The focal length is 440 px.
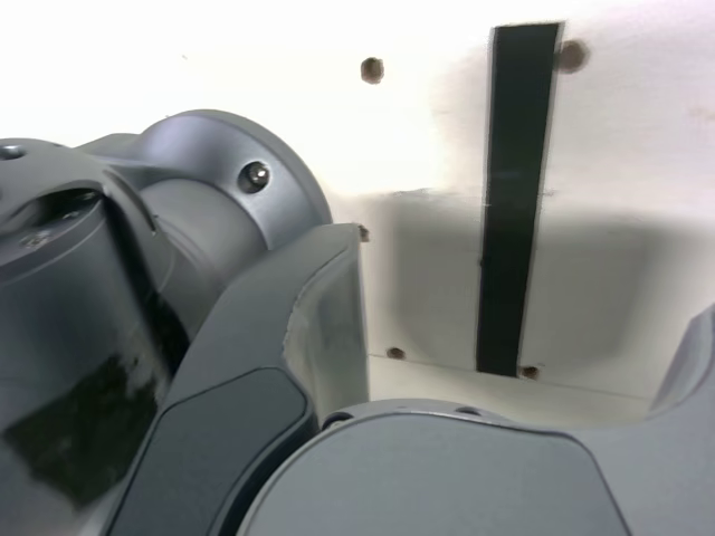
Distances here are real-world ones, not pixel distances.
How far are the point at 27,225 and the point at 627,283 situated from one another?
0.195 m

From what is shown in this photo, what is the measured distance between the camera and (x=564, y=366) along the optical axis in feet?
0.646

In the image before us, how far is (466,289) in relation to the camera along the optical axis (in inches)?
7.54

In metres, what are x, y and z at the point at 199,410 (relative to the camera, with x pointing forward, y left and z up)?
(0.069, 0.025, -0.023)

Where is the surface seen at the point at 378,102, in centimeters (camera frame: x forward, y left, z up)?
(16.0, -0.9, 6.1)

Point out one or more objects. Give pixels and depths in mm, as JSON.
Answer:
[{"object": "strip", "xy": [514, 190], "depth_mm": 161}]

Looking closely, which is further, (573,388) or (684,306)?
(573,388)

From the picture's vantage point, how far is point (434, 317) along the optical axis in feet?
0.673

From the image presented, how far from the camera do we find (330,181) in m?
0.183

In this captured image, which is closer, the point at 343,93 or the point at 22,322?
the point at 22,322

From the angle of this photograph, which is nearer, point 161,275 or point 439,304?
point 161,275

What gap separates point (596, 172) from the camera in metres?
0.149

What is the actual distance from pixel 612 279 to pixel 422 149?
0.089m

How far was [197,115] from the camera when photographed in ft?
0.581

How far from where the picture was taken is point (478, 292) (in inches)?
7.48

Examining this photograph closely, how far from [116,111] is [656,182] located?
22.1 centimetres

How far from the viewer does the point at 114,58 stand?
0.604ft
